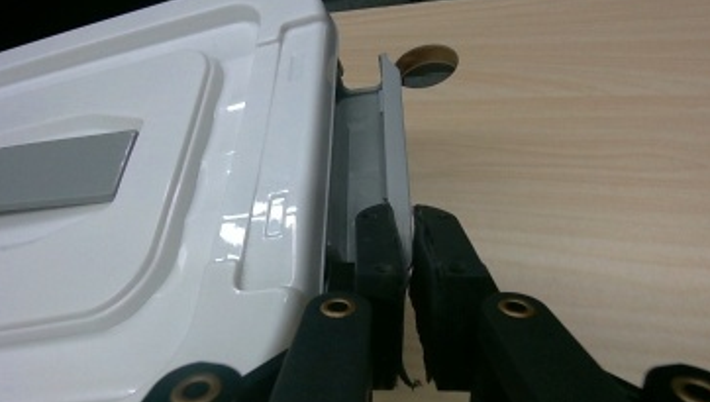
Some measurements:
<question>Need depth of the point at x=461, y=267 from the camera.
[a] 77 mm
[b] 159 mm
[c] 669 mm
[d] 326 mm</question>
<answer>[a] 77 mm</answer>
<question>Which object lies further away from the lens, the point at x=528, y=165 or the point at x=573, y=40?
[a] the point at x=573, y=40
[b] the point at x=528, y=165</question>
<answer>[a] the point at x=573, y=40</answer>
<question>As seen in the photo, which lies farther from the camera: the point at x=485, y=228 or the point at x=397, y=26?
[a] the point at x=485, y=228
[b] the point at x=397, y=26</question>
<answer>[b] the point at x=397, y=26</answer>
